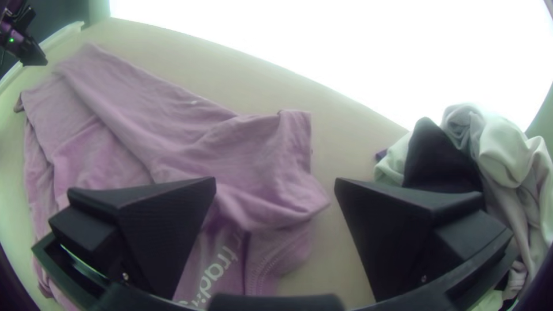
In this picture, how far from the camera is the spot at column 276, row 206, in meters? 0.151 m
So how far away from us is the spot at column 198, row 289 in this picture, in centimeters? 10.7 cm
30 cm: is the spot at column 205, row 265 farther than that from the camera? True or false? false
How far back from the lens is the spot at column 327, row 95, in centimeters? 34.0 cm
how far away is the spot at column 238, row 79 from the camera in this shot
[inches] 12.1 in
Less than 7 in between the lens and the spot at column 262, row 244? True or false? true
